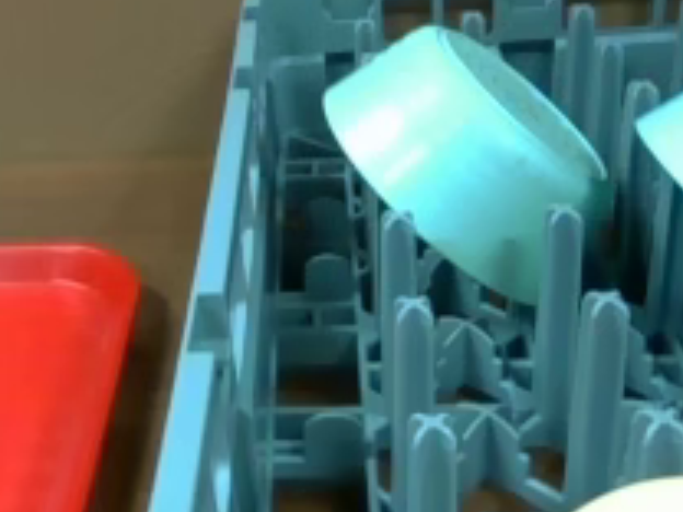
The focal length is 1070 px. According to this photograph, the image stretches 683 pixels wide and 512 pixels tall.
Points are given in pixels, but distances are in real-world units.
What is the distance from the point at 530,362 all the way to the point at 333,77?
0.243 metres

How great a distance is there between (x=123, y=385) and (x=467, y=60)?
0.188 m

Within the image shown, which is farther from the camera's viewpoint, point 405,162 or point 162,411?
point 162,411

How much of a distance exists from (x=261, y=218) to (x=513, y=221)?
0.102m

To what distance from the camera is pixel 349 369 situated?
0.436 m

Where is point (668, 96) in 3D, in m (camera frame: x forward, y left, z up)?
(0.568, -0.165, 0.082)

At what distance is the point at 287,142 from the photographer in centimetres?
58.6

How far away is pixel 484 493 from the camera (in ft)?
1.186

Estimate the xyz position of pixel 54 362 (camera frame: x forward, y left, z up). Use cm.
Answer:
(44.5, 12.3, -4.6)

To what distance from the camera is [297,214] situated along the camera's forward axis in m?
0.519

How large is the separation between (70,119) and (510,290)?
0.338m

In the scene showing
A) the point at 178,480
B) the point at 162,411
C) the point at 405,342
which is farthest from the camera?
the point at 162,411

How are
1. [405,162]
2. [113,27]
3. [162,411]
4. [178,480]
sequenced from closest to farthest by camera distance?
[178,480] < [405,162] < [162,411] < [113,27]

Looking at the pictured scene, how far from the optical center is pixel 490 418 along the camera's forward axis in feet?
1.171

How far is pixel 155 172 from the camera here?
2.013ft

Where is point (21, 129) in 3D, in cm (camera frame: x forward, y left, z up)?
(62.5, 19.5, 7.7)

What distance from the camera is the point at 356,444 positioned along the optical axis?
1.225 feet

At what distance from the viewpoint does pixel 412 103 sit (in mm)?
383

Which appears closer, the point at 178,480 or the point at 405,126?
the point at 178,480

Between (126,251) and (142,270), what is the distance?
0.023 meters

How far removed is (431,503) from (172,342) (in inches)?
8.28

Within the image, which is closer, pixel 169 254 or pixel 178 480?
pixel 178 480

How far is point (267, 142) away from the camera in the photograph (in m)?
0.495
